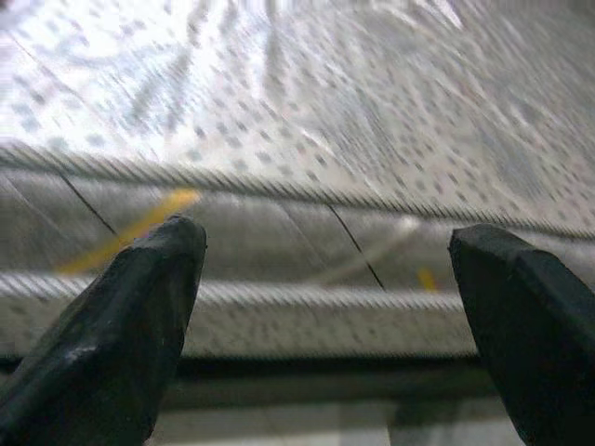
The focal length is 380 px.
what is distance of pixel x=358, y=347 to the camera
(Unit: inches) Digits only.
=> 14.1
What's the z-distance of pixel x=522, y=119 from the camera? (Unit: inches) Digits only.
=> 16.1
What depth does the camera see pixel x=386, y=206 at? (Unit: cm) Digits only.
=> 25.0
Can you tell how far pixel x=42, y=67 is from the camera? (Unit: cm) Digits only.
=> 23.1
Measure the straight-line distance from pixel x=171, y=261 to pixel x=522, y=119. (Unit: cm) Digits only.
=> 44.4
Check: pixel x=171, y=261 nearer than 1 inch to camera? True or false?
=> false
